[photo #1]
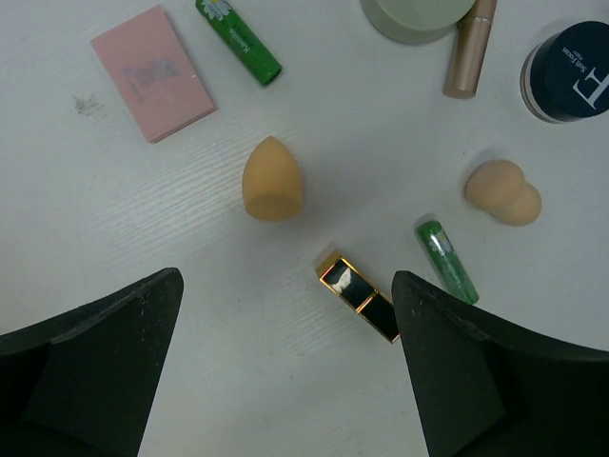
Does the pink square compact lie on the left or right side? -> left
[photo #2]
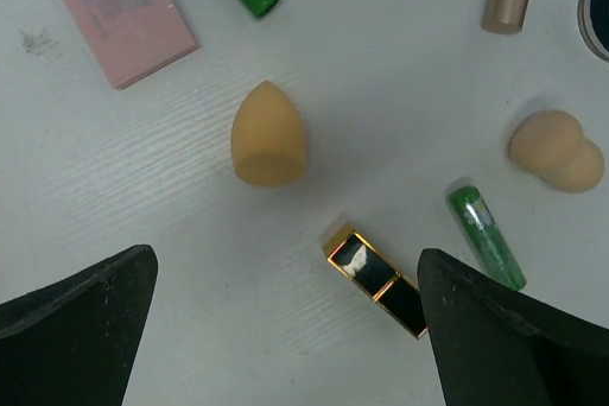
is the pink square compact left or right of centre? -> left
